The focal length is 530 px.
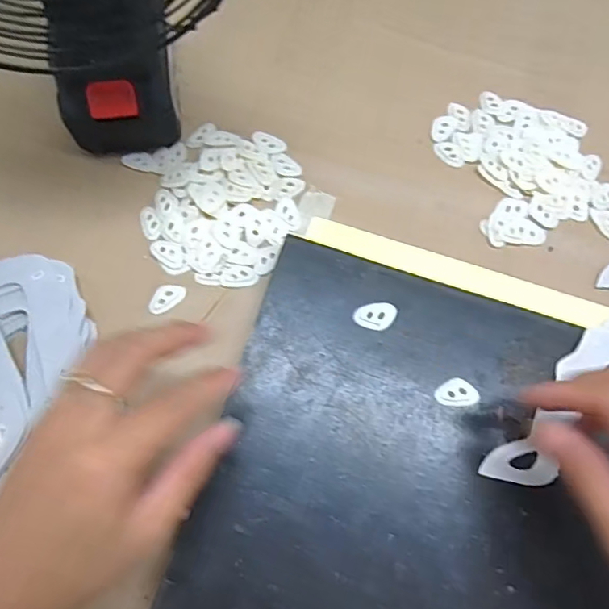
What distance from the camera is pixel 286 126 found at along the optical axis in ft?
1.319

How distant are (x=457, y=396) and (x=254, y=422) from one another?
122mm

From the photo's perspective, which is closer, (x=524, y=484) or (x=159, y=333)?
(x=159, y=333)

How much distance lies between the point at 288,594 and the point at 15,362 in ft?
0.688

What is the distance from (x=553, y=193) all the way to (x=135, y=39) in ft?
0.990

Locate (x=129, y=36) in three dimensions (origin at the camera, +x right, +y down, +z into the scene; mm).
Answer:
(-106, -162, 317)

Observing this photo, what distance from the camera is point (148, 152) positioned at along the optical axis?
388mm

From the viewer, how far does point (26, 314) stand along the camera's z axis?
1.094 ft

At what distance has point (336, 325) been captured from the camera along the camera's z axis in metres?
0.330

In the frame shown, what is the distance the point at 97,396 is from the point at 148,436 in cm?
2.7

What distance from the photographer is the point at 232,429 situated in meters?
0.254

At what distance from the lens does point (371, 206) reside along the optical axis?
0.384m

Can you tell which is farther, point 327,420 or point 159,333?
point 327,420

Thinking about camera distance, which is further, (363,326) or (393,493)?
(363,326)

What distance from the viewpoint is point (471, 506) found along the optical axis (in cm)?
29.9

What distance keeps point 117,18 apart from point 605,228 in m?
0.354

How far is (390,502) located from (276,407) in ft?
0.274

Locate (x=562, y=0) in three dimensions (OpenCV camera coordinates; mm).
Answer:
(223, -263, 454)

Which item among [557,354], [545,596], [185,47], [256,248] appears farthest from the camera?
[185,47]

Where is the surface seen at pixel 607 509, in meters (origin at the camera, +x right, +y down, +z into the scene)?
(0.127, 0.086, 0.223)

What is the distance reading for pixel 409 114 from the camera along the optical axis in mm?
411

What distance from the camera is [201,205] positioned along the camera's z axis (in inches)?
14.44

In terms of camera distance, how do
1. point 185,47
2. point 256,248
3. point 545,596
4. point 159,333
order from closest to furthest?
point 159,333
point 545,596
point 256,248
point 185,47
